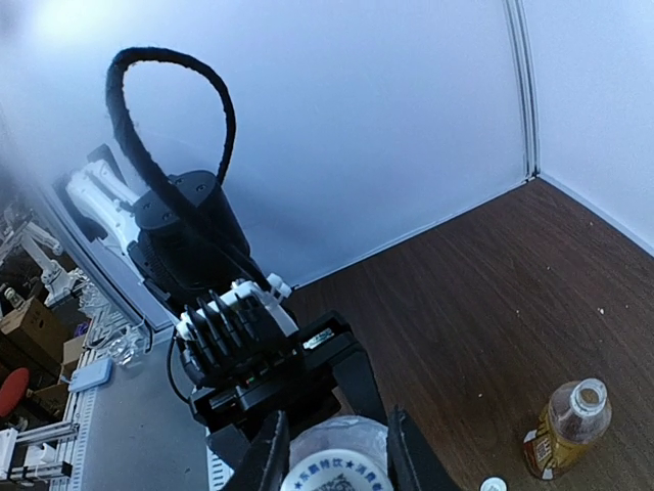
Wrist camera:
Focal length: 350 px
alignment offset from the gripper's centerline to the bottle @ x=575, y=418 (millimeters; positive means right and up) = 200, -131
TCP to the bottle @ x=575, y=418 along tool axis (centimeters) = 7.5
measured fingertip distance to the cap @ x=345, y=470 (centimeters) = 1.5
